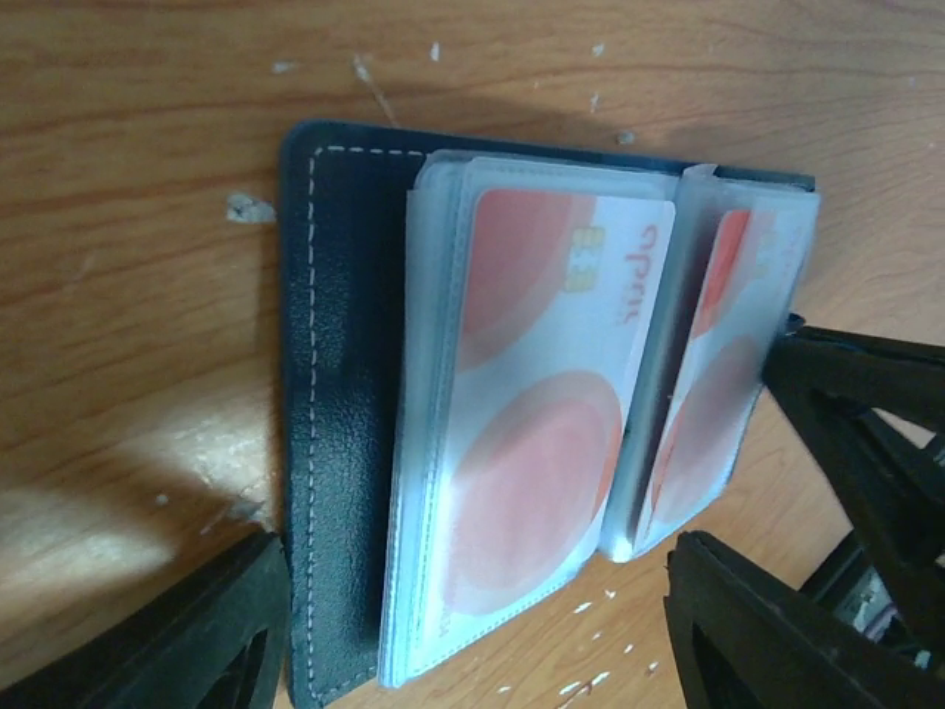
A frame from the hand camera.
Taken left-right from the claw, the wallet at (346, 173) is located 0.018 m left.
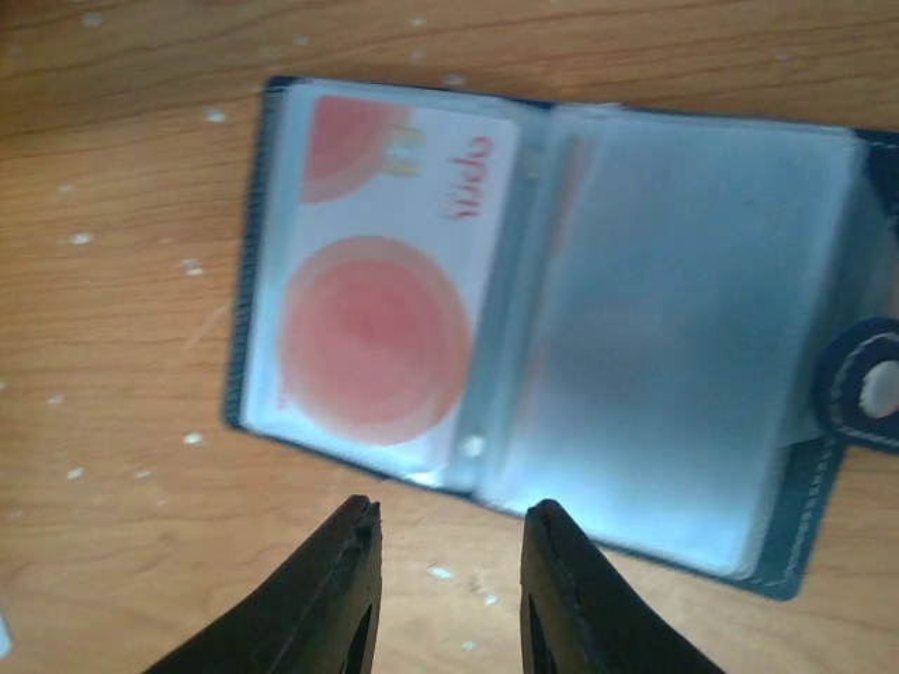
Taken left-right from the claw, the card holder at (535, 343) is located 0.018 m right.
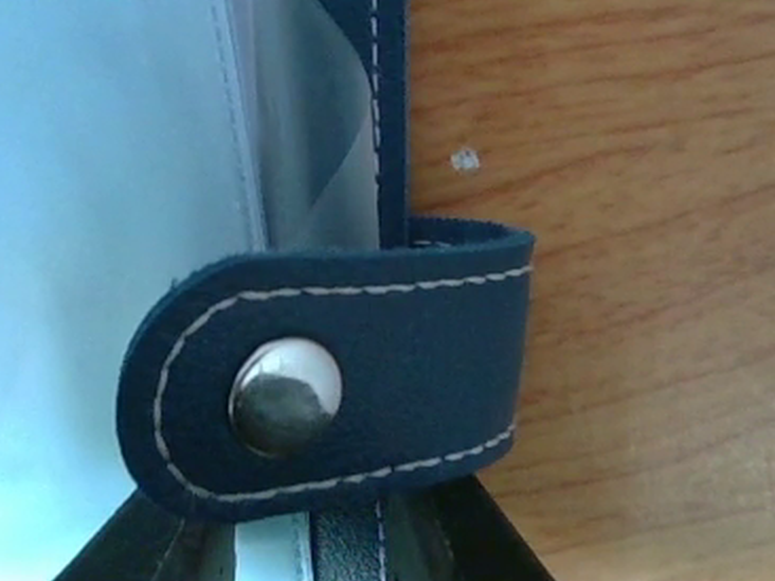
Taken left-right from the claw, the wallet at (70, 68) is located 0.026 m left.
